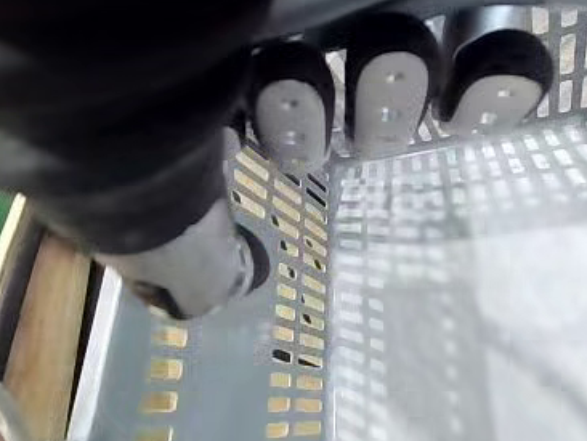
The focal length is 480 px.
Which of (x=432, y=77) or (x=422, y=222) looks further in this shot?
(x=422, y=222)

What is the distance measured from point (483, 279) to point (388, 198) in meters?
0.088

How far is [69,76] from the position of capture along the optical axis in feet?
0.166

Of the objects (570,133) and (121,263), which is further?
(570,133)

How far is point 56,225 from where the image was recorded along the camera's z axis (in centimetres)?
7.2

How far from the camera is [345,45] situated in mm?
84

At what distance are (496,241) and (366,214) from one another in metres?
0.093

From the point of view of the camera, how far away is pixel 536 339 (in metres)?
0.300

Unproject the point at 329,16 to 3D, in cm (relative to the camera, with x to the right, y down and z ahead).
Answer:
(0.6, -3.2, 7.2)

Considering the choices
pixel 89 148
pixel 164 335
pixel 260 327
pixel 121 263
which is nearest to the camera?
pixel 89 148

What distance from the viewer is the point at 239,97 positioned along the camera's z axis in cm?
7.0

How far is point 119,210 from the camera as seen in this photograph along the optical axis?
6.8cm

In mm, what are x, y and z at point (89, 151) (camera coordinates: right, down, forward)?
(-25, -9, 60)

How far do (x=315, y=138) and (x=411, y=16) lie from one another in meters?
0.030

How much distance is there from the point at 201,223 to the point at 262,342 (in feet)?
0.690

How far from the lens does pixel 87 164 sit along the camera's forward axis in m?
0.061

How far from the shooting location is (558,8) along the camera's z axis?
0.244 ft

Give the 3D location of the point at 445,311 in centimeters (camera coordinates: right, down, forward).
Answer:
(10.0, 5.9, 32.6)

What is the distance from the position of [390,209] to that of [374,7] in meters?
0.298

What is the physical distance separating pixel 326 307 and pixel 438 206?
109 millimetres

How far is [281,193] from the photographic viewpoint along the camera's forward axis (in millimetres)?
325

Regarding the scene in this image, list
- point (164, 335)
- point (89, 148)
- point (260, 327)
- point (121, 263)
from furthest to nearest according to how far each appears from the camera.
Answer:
1. point (260, 327)
2. point (164, 335)
3. point (121, 263)
4. point (89, 148)

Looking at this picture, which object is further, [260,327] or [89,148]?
[260,327]
